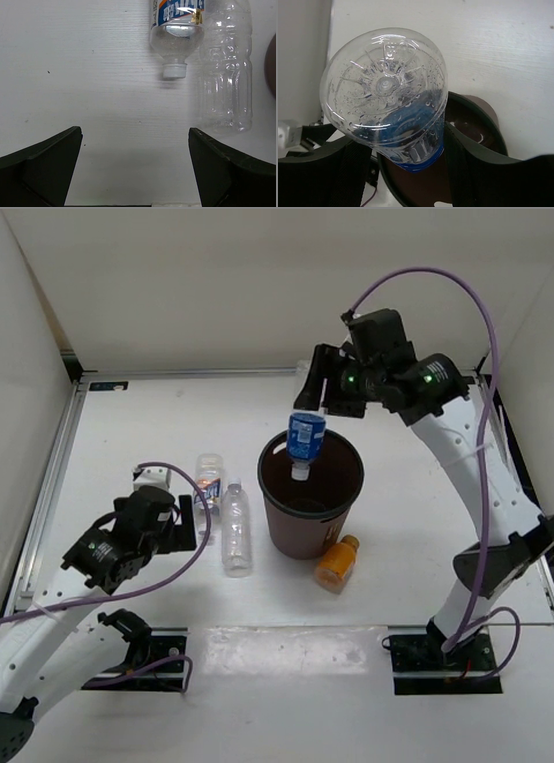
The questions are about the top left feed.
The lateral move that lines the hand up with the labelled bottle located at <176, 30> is 4.5 centimetres to the right.
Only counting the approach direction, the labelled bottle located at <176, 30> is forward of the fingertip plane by 12.8 centimetres.
